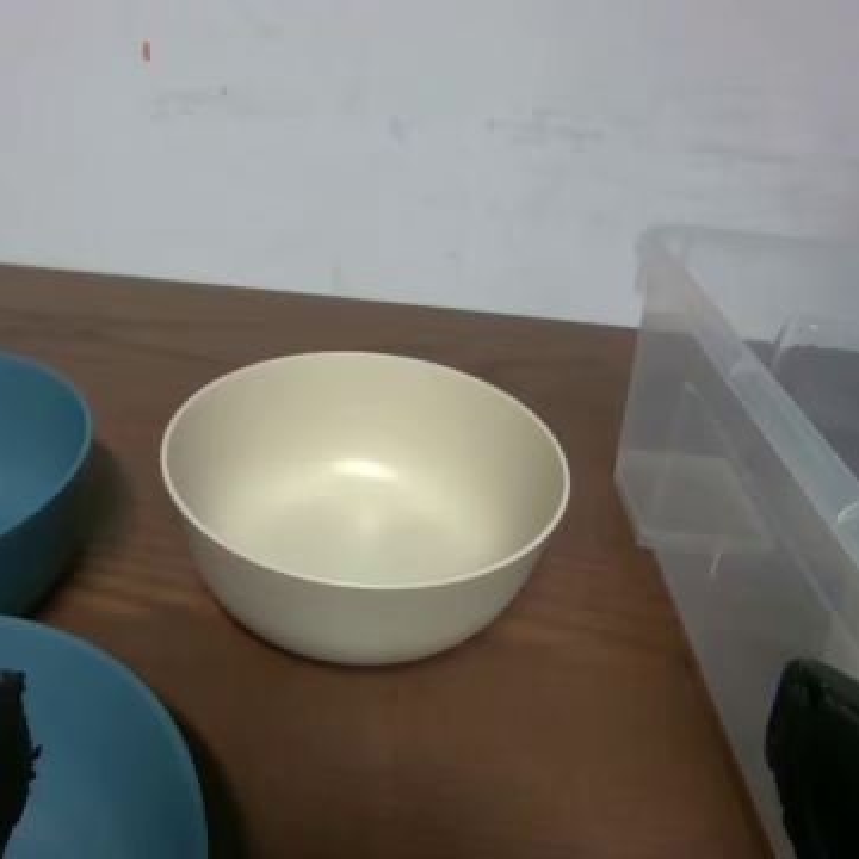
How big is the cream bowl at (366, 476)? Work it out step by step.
Real span ≈ 15.5 cm
Edge pixels: (180, 509), (564, 509)
Span in the image = 564 - 180 = 384 px
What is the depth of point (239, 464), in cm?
36.7
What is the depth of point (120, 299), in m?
0.583
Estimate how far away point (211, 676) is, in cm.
29.8
